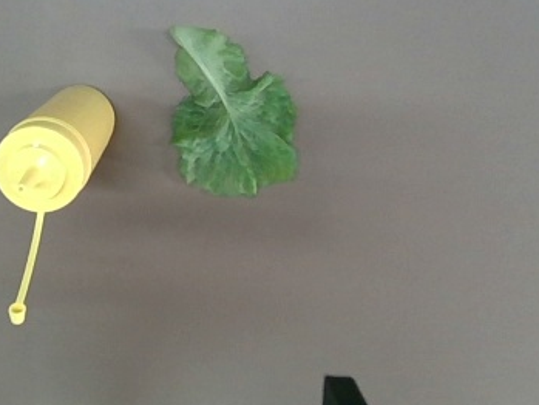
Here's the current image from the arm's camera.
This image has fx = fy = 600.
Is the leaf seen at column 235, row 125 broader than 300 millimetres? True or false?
False

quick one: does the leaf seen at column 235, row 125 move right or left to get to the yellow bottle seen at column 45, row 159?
left

